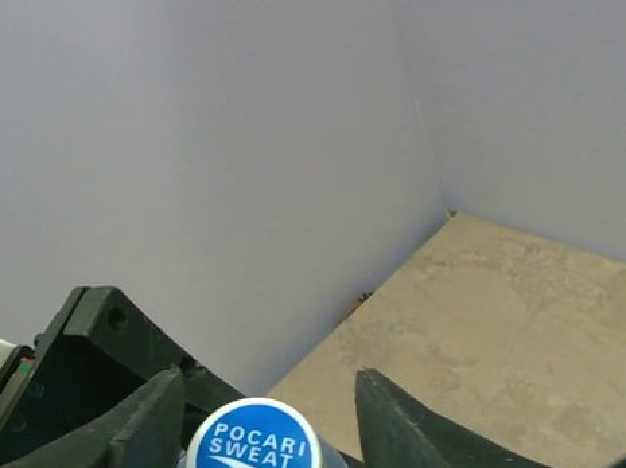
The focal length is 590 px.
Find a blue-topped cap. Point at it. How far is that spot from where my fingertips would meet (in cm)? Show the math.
Where the fingertips would meet: pixel (268, 386), depth ≈ 14.6 cm
Blue-topped cap: pixel (253, 457), depth ≈ 12.1 cm
Ahead = object depth - fingertip depth = 12.1 - 14.6 = -2.5 cm
Right of the fingertips ≈ -0.3 cm
Down from the fingertips ≈ 0.9 cm
Total distance = sqrt(ahead^2 + right^2 + down^2) = sqrt((-2.5)^2 + (-0.3)^2 + 0.9^2) = 2.7 cm
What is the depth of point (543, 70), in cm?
66.7
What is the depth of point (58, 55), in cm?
58.0
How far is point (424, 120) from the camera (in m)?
0.877
